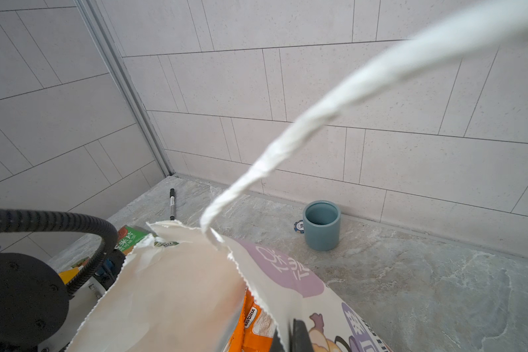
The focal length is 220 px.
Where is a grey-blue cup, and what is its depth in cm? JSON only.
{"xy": [320, 214], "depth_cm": 48.1}
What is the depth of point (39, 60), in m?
0.508
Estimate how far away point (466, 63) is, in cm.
32.1
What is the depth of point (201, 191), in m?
0.682
